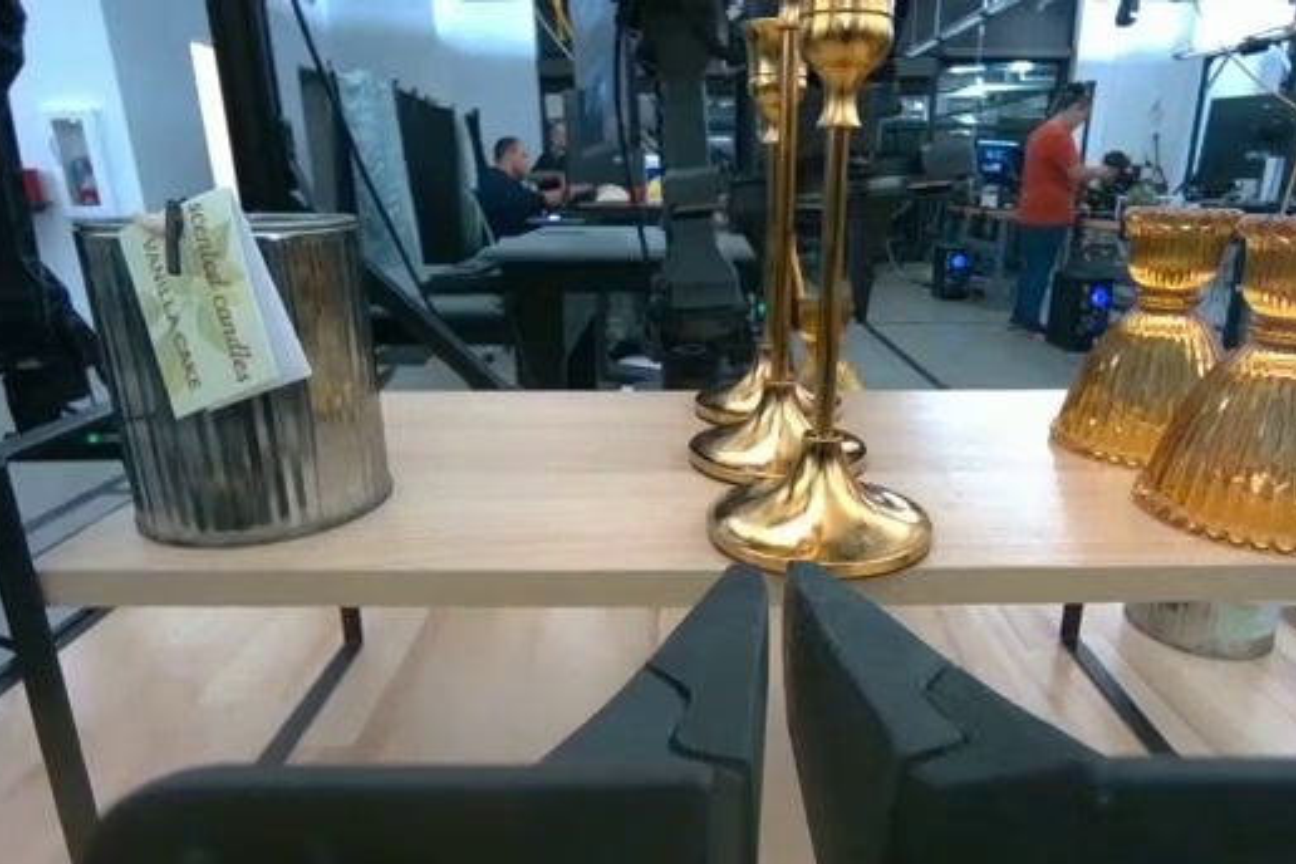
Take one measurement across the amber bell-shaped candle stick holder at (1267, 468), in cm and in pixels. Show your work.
Physical size ≈ 9.5 cm
Edge pixels: (1264, 549), (1275, 216)
Size in pixels = sqrt((1275 - 1264)^2 + (549 - 216)^2) = 333 px
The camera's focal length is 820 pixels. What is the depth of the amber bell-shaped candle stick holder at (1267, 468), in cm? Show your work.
Depth = focal length * physical size / size in pixels = 820 * 9.5 / 333 = 23.4 cm
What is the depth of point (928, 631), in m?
0.474
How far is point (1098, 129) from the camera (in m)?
4.293
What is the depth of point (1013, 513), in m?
0.264
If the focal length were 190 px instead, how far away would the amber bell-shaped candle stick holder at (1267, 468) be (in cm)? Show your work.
Depth = focal length * physical size / size in pixels = 190 * 9.5 / 333 = 5.4 cm
